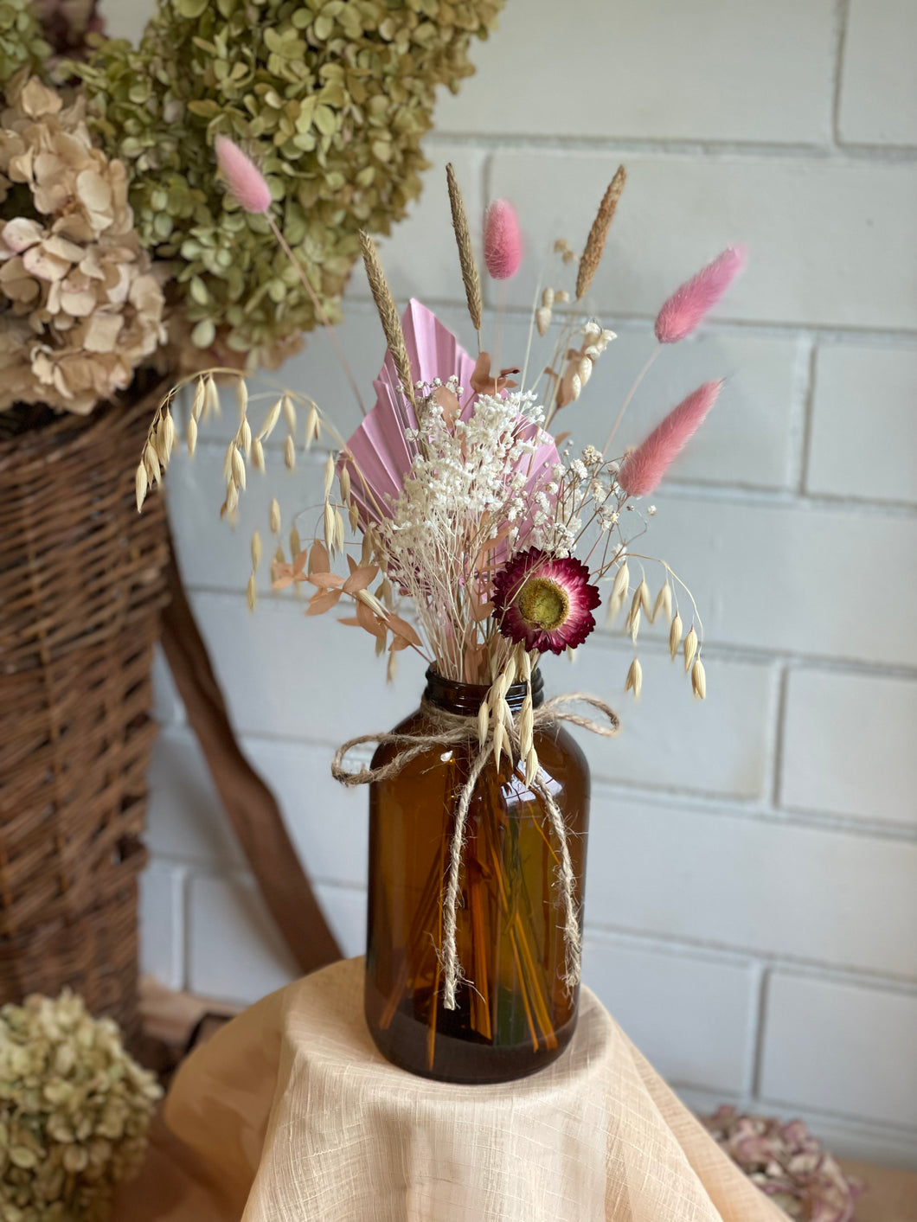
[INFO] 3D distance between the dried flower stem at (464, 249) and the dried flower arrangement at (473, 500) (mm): 87
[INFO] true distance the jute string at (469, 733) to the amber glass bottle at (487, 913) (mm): 65
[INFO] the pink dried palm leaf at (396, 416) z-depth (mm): 631
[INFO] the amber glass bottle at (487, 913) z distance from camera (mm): 626
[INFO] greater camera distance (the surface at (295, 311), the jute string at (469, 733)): surface at (295, 311)
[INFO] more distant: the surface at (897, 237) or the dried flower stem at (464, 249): surface at (897, 237)
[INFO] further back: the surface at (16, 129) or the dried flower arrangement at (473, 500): surface at (16, 129)
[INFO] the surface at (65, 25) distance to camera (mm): 785
